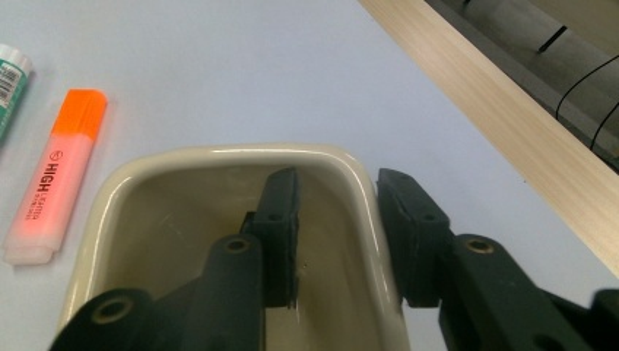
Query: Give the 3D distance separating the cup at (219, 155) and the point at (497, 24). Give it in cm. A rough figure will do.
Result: Approximately 183cm.
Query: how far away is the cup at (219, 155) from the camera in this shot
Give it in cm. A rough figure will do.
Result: Approximately 10cm.
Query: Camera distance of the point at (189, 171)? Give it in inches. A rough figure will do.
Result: Approximately 4in.
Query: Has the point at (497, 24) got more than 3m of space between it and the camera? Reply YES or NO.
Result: NO.
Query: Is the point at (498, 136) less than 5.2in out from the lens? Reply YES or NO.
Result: NO.
